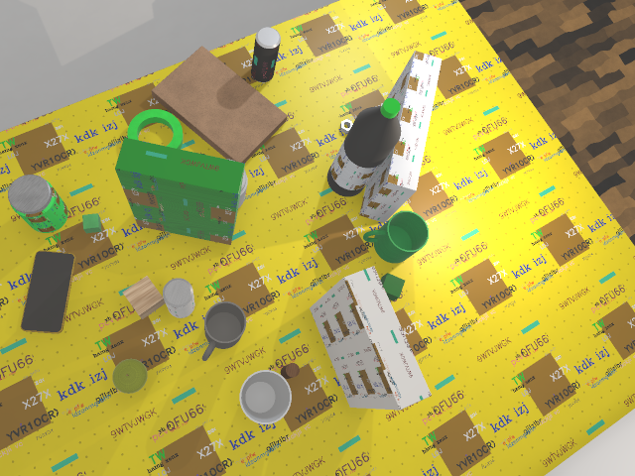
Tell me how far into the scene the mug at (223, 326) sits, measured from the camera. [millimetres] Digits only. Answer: 1048
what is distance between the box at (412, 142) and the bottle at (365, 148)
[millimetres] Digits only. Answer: 116
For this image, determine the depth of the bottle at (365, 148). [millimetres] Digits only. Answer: 973
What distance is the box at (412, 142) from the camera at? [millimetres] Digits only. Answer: 1037
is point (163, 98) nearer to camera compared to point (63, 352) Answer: no
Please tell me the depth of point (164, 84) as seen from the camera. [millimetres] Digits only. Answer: 1148
